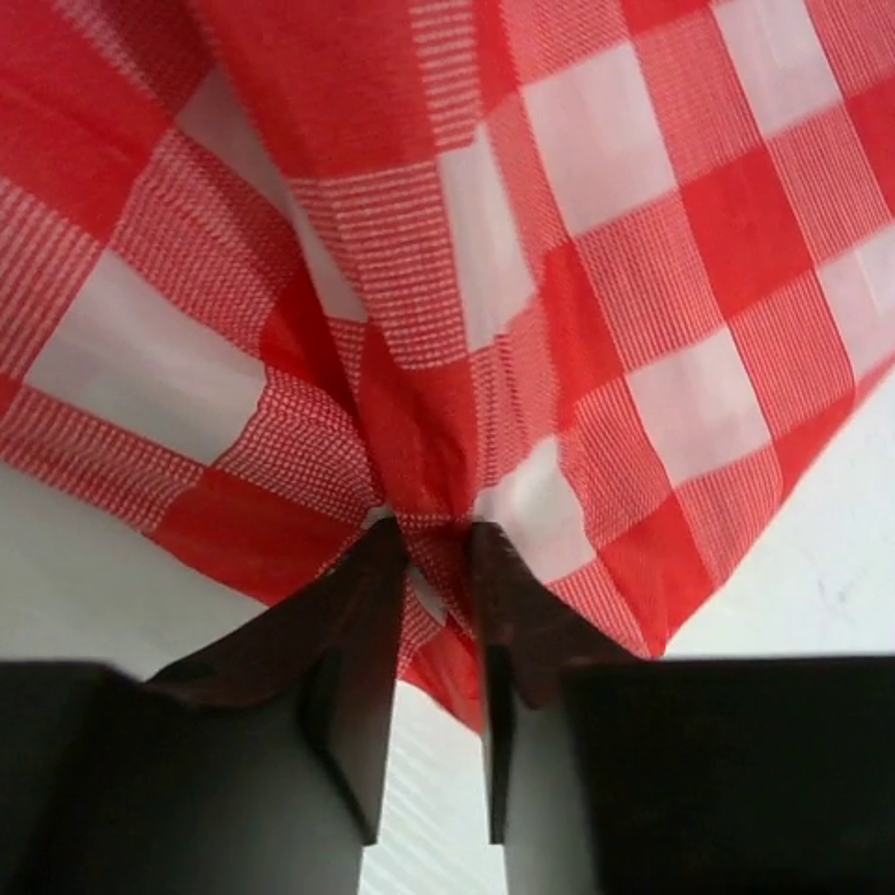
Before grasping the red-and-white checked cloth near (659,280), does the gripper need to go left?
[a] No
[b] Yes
a

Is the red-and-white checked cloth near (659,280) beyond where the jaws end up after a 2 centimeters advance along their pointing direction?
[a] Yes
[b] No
a

